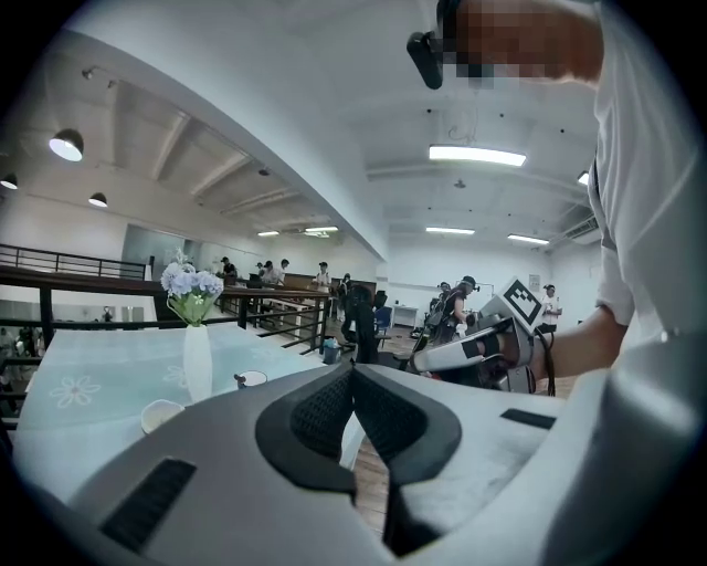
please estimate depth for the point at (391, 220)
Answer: ~4.70 meters
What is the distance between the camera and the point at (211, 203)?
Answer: ~4.43 meters
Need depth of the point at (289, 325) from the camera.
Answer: ~2.85 meters
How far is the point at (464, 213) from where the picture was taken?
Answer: ~3.83 meters
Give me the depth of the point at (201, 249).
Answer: ~4.57 meters
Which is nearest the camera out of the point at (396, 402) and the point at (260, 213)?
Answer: The point at (396, 402)
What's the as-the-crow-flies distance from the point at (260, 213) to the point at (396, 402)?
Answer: ~6.46 meters
